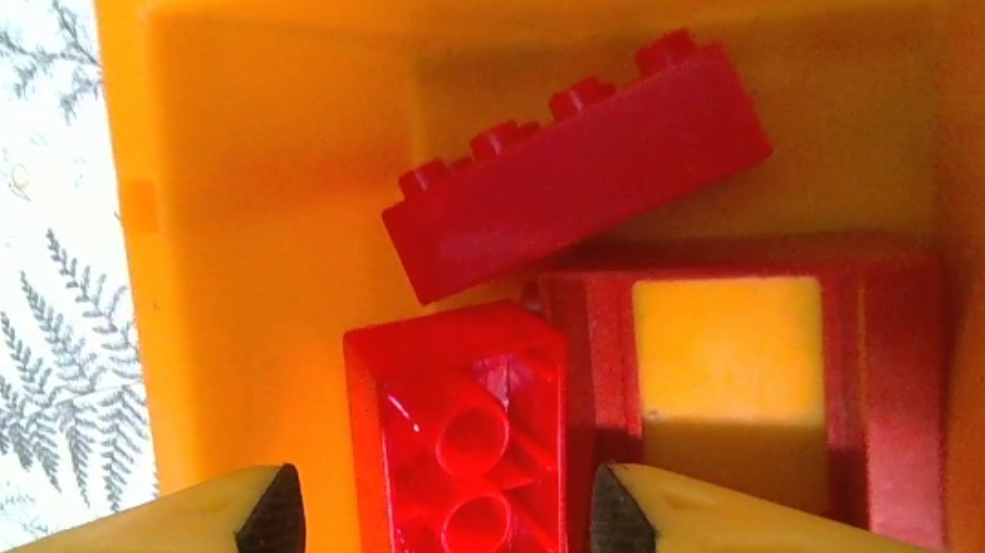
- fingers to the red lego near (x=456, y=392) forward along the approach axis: 0.8 inches
